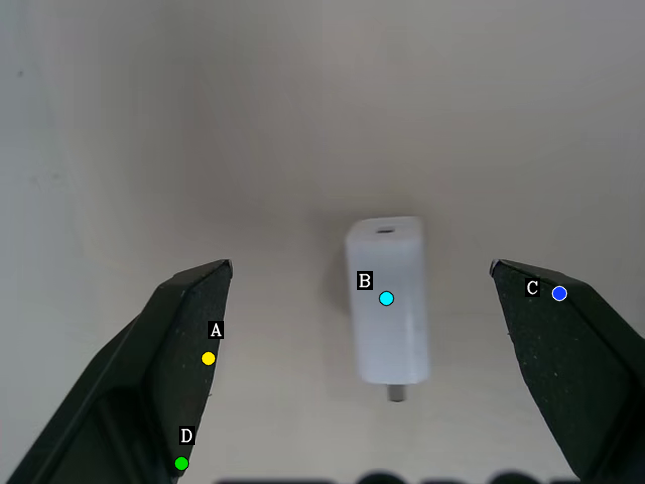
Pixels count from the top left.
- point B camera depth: 118 mm.
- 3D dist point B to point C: 51 mm.
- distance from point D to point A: 21 mm.
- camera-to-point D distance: 70 mm.
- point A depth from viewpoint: 84 mm.
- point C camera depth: 75 mm.
